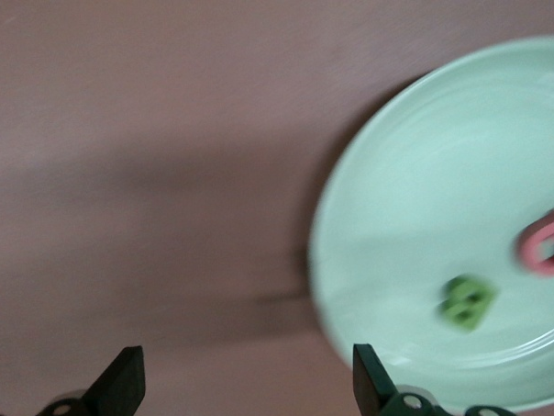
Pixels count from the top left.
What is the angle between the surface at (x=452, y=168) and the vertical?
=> 89°.
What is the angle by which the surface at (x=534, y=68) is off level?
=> 52°.
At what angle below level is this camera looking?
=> 77°.
